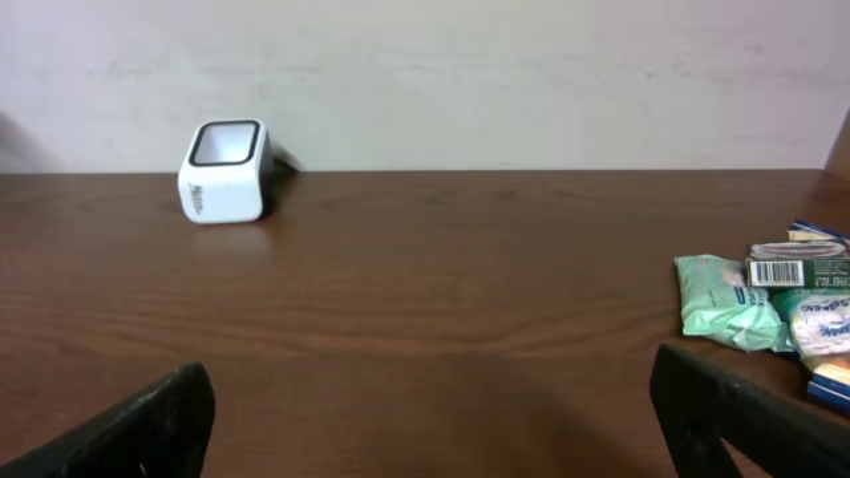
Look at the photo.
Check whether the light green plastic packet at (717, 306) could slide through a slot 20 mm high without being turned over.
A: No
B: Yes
A
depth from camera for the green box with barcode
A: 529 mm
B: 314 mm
B
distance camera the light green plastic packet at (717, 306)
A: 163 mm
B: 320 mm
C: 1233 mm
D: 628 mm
B
